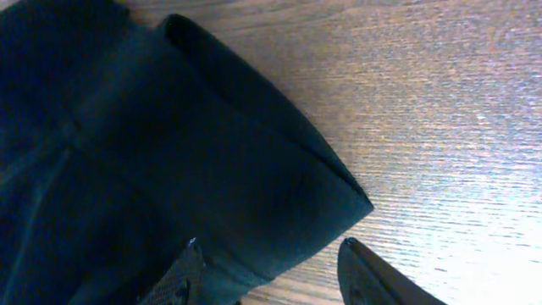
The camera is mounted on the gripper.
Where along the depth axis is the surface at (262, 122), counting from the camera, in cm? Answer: Approximately 13.5 cm.
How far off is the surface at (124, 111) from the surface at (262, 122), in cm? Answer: Roughly 7.3 cm in a straight line.
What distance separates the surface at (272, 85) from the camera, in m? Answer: The surface at (272, 85) sits about 0.140 m away.
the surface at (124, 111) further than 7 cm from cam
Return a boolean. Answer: True
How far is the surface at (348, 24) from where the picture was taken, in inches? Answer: 4.9 in or so.
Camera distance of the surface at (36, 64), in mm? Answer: Maybe 155 mm.
